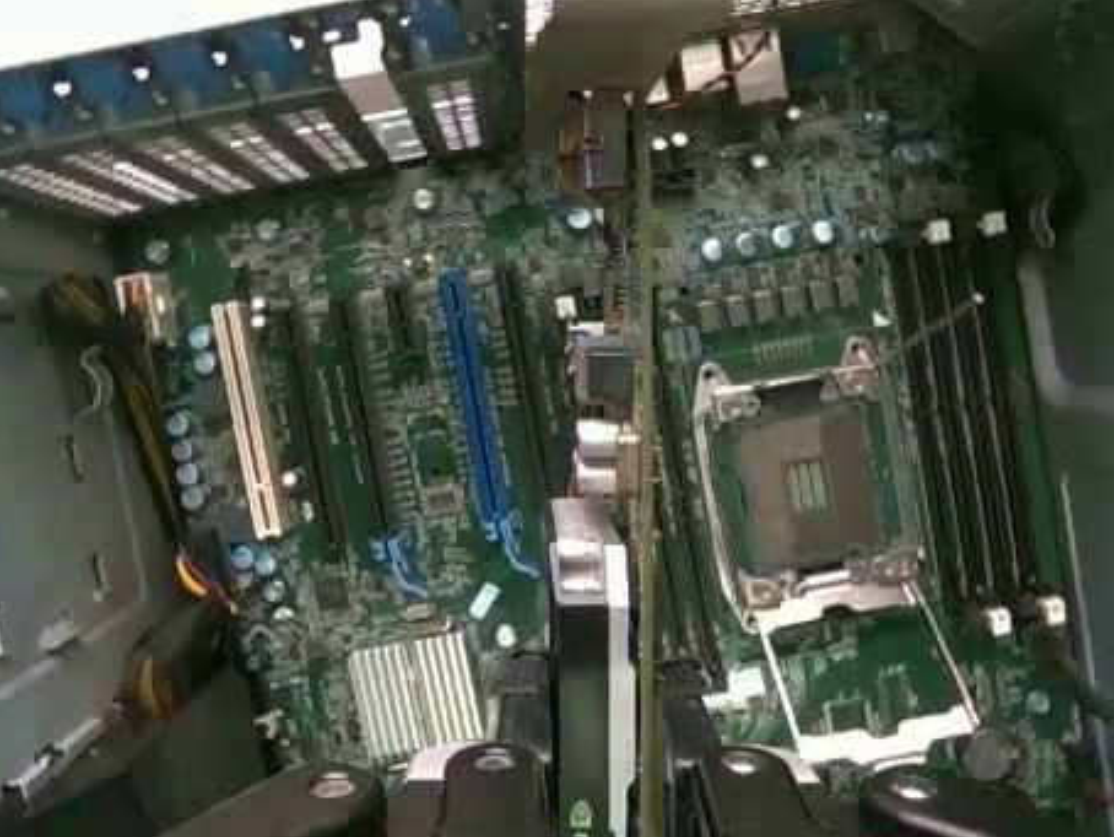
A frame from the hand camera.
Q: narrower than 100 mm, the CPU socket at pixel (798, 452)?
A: Yes
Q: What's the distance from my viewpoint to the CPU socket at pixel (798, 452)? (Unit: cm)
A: Maybe 36.1 cm.
